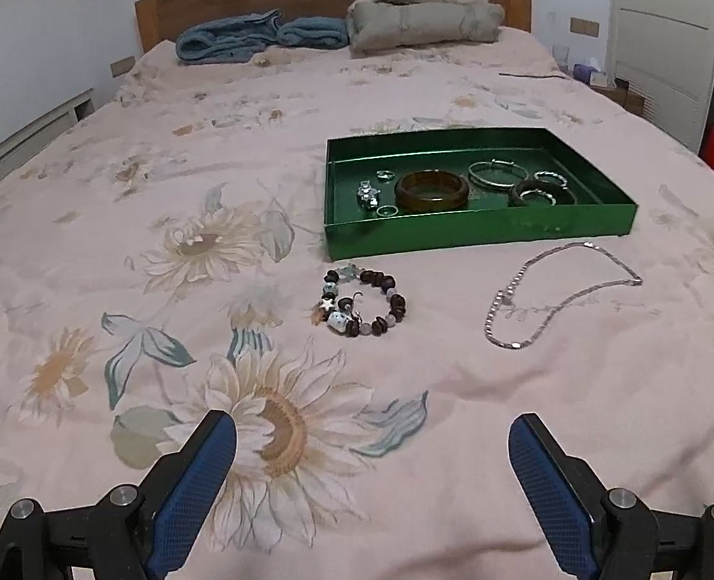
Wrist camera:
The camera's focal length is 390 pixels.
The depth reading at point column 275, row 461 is 19.2 centimeters.
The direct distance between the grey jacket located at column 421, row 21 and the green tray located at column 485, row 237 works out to 113.2 centimeters.
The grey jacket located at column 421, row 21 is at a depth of 106.6 centimeters.
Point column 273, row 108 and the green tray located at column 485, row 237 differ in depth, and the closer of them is the green tray located at column 485, row 237.
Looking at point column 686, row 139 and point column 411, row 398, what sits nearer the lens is point column 411, row 398.
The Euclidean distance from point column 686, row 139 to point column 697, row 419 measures 153.2 centimeters.
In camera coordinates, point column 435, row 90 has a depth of 75.1 centimeters.
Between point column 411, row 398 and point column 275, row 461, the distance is 8.5 centimeters.
